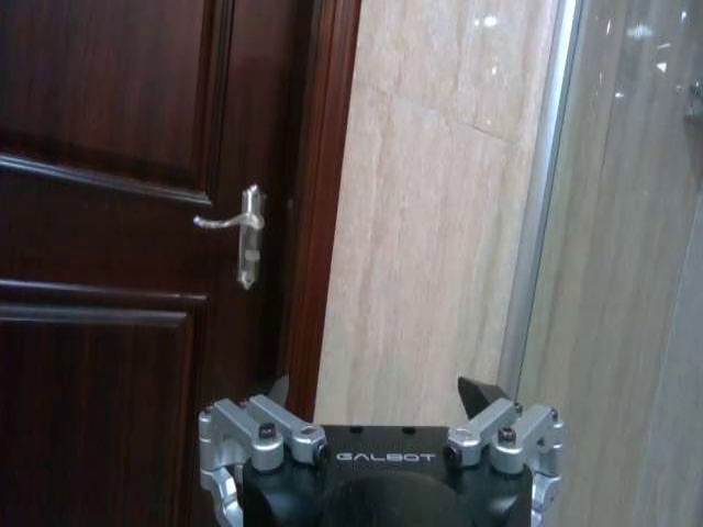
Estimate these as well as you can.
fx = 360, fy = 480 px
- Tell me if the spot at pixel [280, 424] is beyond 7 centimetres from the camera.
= yes
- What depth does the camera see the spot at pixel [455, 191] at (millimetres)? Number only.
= 726
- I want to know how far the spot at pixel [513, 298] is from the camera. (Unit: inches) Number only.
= 32.5
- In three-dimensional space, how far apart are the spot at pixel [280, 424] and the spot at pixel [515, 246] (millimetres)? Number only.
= 788
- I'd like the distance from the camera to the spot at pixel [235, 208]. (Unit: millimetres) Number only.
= 645
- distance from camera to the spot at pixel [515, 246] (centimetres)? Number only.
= 81.9
